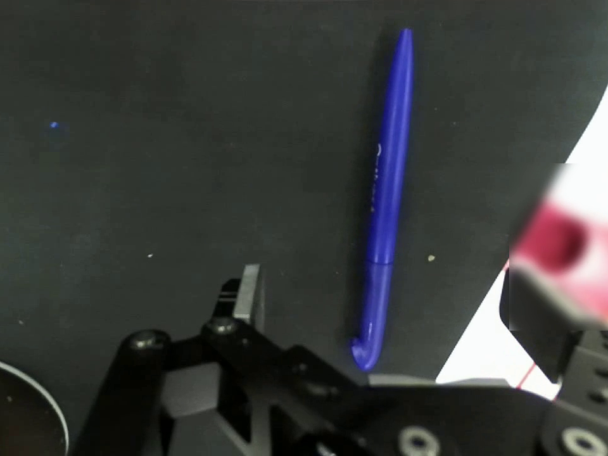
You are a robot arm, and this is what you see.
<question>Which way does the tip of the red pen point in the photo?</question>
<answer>The pen is blue, not red; its tip points up.</answer>
<question>From this vantage point, how far off is the spot at (101,152)? No need to be exact.</question>
<answer>16 centimeters</answer>
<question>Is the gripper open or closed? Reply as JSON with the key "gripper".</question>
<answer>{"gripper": "open"}</answer>
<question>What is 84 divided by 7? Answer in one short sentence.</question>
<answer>84 divided by 7 is 12.</answer>
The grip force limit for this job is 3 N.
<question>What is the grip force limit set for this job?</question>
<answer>3 N</answer>
<question>does the blue pen at (382,190) exceed 9 centimeters in distance from the camera</question>
<answer>yes</answer>
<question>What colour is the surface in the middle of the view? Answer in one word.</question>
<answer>Black</answer>
